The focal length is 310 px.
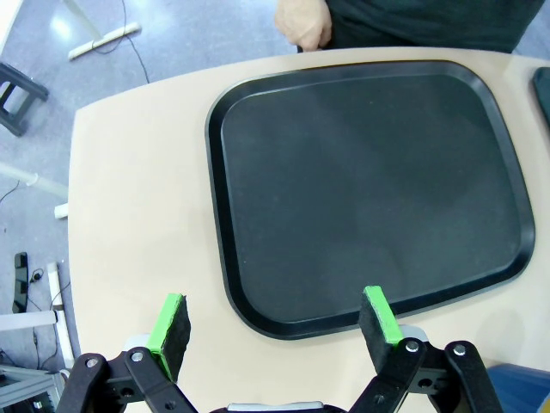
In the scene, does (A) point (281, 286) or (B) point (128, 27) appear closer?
(A) point (281, 286)

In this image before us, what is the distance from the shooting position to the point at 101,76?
54.35 inches

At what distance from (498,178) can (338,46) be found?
30.5cm

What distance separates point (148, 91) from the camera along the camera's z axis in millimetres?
335

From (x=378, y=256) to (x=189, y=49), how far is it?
1.46 m

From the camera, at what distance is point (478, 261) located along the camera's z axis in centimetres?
27.4

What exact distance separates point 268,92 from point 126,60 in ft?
4.85

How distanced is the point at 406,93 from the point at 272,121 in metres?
0.16

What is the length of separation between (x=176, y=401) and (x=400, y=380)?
0.212 feet

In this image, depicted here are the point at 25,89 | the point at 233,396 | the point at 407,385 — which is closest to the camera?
the point at 407,385

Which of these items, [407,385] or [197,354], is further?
[197,354]

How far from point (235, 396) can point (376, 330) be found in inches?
8.81

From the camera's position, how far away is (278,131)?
311 millimetres

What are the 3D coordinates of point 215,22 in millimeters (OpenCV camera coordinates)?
(-306, -974, 1372)

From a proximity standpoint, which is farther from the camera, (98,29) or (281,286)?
(98,29)

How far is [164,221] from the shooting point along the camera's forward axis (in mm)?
305

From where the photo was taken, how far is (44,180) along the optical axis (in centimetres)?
91.7

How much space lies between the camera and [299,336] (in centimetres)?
26.3

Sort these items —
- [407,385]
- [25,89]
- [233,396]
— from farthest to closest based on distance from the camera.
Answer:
[25,89]
[233,396]
[407,385]

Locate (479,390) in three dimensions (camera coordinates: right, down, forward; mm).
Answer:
(62, 54, 68)

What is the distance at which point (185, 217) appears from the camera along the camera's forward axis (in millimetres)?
304

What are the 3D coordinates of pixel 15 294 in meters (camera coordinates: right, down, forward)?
(-1.347, 0.425, 1.162)

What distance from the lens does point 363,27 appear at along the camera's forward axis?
376 millimetres
